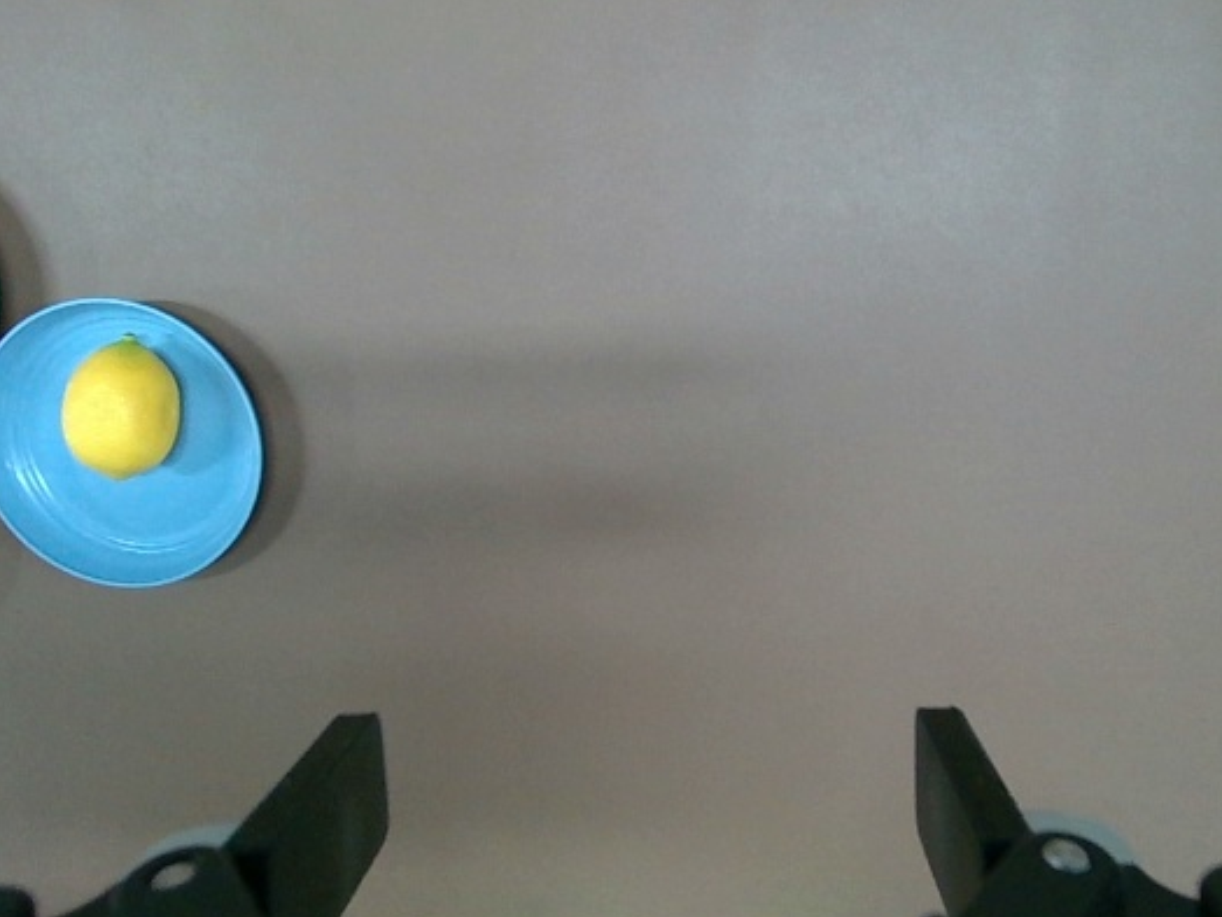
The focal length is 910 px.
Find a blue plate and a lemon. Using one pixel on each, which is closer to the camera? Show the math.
Blue plate: pixel (155, 528), depth ≈ 62.1 cm
Lemon: pixel (117, 414), depth ≈ 55.9 cm
Depths: 55.9 < 62.1
Closer: lemon
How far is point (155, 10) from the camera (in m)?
0.574
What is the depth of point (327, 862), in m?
0.125
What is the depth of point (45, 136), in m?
0.590
